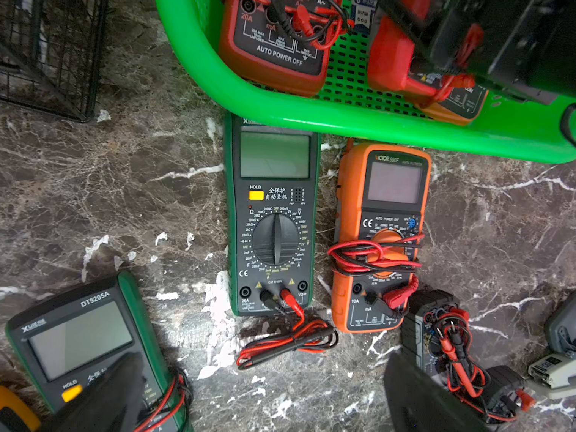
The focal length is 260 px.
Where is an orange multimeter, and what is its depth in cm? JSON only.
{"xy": [384, 175], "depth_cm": 23.1}
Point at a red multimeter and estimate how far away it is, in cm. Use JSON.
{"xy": [265, 50], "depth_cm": 18.6}
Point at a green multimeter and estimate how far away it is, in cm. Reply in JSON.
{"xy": [75, 333], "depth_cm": 19.3}
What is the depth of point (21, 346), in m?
0.184
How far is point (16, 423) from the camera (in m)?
0.190
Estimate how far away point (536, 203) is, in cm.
35.3
